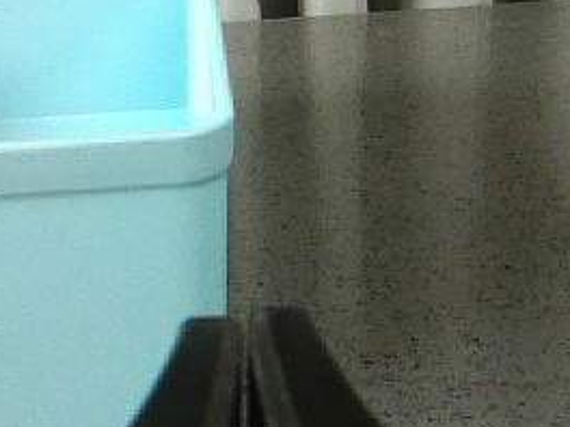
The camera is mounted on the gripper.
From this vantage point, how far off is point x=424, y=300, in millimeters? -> 389 millimeters
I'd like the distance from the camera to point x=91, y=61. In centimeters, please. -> 57.3 centimeters
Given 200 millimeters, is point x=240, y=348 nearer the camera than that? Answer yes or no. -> yes
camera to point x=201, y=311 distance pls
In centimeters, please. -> 29.3 centimeters
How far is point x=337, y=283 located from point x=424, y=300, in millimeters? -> 34 millimeters
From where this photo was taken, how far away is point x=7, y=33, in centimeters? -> 56.2 centimeters
